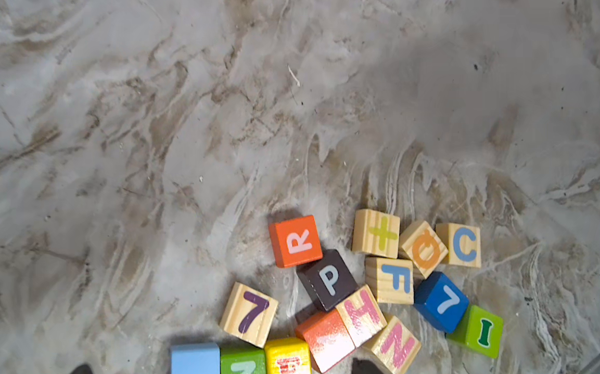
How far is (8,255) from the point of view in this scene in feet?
0.60

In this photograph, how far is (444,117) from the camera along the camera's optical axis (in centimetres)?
34.1

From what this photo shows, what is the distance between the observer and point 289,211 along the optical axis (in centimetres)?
26.6

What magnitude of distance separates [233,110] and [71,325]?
175mm

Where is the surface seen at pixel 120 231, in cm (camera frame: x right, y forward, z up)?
(-11.8, 21.3, -2.8)

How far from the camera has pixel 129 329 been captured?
0.679 ft

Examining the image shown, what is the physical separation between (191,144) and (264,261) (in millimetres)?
95

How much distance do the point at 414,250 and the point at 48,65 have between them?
0.29m

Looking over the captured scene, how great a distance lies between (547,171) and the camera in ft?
1.24

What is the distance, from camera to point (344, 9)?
31.7 centimetres

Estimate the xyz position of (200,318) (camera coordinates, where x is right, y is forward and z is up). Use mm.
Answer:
(-67, 227, -83)

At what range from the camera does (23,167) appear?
194mm

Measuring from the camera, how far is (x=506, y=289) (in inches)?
13.21

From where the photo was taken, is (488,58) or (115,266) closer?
(115,266)

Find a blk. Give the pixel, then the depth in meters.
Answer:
(326, 339), 0.246 meters

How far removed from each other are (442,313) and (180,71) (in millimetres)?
256

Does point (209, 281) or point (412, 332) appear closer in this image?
point (209, 281)

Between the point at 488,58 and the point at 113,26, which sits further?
the point at 488,58
